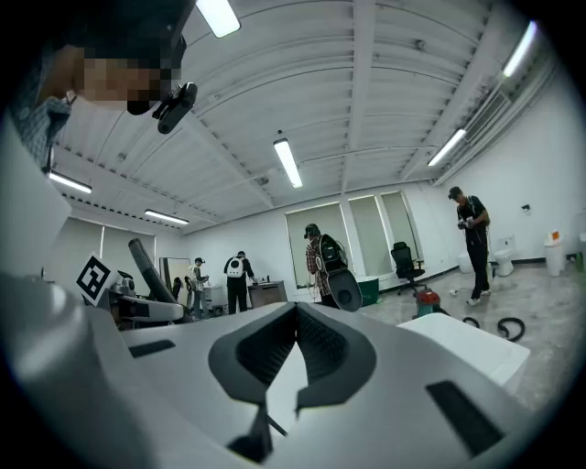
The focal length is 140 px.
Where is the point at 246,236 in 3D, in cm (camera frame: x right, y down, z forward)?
(-138.7, 10.1, 380.0)

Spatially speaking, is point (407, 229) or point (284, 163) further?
point (407, 229)

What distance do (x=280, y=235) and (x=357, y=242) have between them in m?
1.992

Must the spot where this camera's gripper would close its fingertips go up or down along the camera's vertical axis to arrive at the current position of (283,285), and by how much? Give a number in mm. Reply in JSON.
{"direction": "down", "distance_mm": 1238}

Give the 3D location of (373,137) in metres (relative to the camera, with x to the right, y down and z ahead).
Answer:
(1.359, -1.670, 1.937)

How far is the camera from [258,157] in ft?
6.869

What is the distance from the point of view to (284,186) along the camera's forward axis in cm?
310.0

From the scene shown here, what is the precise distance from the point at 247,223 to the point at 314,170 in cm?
236.3

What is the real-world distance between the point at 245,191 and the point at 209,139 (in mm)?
1622

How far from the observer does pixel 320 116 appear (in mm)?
1532

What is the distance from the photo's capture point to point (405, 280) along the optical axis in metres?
2.732

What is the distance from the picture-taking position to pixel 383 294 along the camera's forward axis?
2731 mm

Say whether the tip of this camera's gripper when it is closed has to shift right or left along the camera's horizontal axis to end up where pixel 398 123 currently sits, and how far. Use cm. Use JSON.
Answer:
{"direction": "right", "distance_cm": 170.5}

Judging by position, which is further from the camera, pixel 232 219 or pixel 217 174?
pixel 232 219

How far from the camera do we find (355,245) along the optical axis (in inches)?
128.44

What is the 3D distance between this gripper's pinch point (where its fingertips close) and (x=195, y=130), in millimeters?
1971

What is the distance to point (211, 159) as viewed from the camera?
1855mm

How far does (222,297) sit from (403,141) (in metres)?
5.667

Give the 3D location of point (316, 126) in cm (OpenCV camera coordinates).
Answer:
(30.4, -154.6, 169.8)

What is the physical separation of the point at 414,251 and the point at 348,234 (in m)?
1.847

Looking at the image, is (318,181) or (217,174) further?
(318,181)

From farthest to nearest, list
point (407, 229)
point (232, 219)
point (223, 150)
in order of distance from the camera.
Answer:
point (232, 219)
point (407, 229)
point (223, 150)

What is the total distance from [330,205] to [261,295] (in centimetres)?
286.7

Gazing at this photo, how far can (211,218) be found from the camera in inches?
143.01

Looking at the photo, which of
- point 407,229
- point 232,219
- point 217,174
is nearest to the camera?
point 217,174

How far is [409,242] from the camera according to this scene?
297.1 cm

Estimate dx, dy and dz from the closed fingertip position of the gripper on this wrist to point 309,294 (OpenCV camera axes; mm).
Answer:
(367, 1465, 3127)
